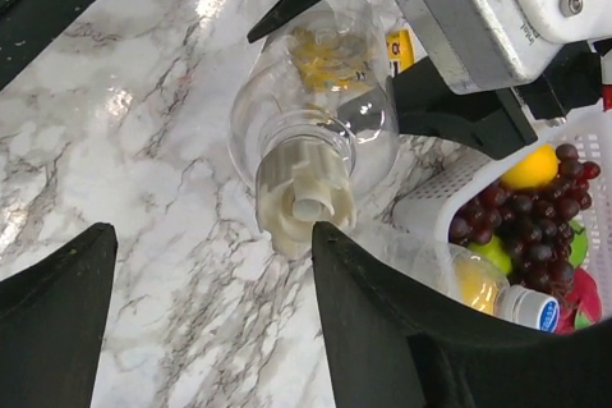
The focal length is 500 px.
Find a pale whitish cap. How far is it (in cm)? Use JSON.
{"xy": [303, 186], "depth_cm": 15.2}
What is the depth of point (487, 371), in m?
0.047
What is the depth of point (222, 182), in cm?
44.8
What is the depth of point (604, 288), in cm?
60.1
